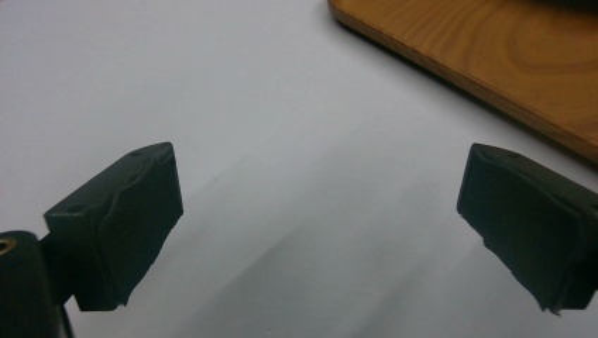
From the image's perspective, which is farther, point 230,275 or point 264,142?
point 264,142

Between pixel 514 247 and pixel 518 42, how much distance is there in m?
0.139

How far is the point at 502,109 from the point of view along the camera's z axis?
5.38 inches

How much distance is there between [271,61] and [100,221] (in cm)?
14.4

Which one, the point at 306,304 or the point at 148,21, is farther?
the point at 148,21

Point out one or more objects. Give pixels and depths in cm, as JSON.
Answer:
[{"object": "tray", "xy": [478, 64], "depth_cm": 15.6}]

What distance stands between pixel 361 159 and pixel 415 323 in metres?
0.066

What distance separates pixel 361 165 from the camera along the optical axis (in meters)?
0.134

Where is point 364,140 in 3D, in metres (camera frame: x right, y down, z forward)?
(0.030, -0.014, 0.142)

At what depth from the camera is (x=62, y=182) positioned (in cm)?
14.5

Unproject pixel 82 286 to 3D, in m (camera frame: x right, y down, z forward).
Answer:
(-0.044, 0.024, 0.061)

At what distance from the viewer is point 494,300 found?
0.099 metres

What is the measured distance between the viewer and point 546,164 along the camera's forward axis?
0.411 ft

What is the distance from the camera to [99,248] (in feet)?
0.198

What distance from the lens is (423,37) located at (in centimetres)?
17.1

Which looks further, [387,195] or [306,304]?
[387,195]

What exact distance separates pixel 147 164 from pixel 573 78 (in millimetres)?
186

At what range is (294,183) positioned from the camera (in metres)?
0.132
